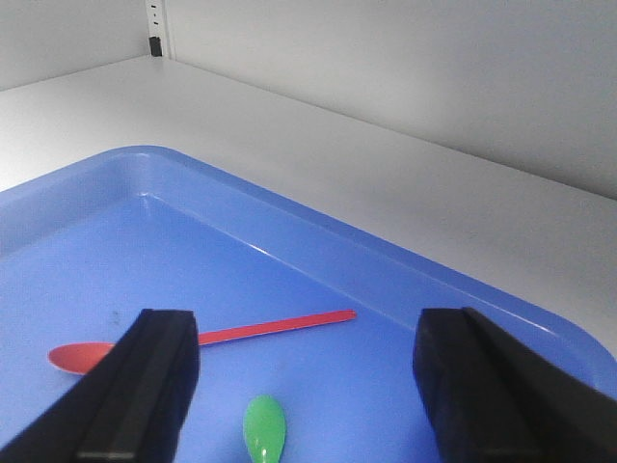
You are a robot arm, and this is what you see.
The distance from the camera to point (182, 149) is 17 inches.
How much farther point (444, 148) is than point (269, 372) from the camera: 9 inches.
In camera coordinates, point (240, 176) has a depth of 15 inches.
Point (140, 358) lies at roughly 4 inches from the camera.
